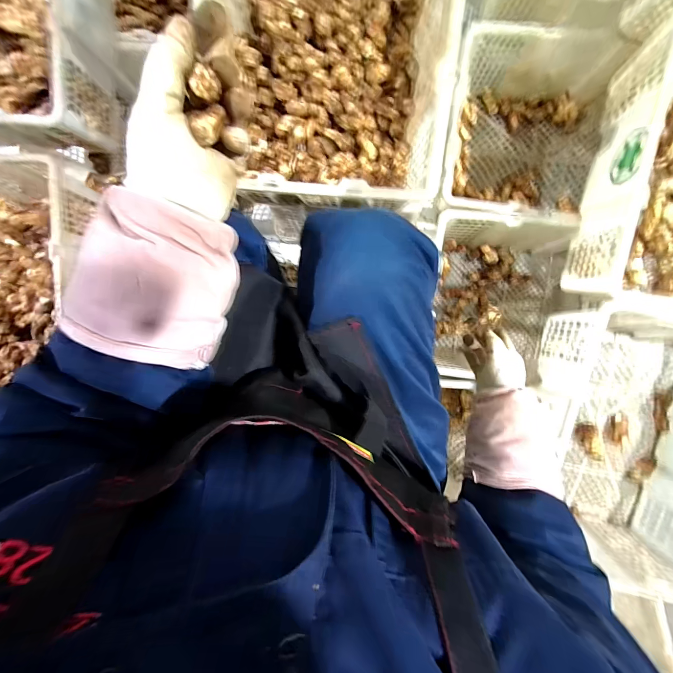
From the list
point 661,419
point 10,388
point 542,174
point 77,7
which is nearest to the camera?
point 10,388

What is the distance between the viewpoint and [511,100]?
719mm

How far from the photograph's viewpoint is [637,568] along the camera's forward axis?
56.6cm

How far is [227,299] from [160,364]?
7.7cm

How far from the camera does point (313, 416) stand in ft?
1.01

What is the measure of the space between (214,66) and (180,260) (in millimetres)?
139

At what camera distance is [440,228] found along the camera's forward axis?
0.64m

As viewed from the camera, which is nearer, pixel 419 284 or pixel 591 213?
pixel 419 284

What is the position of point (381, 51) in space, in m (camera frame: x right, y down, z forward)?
(0.075, -0.477, 0.499)

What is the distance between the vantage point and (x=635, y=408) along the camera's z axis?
0.65m

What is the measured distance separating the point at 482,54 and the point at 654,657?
157.0cm

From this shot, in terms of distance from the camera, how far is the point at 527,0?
0.64 metres

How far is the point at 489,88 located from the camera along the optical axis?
2.410 feet

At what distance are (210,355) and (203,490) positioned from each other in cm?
13.5

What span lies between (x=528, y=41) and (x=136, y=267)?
34.02 inches

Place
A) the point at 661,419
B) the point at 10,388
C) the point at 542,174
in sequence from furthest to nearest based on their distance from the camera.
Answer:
1. the point at 542,174
2. the point at 661,419
3. the point at 10,388

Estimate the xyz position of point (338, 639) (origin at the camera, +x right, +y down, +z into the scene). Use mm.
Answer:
(1, 117, 115)

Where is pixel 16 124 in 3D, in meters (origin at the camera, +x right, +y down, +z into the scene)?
(-0.585, -0.388, 0.545)

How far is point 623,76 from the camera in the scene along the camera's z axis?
571mm

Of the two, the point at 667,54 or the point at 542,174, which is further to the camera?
the point at 542,174

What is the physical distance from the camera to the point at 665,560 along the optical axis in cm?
59.5

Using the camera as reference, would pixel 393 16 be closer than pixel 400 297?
No

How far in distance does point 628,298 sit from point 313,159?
0.56 meters
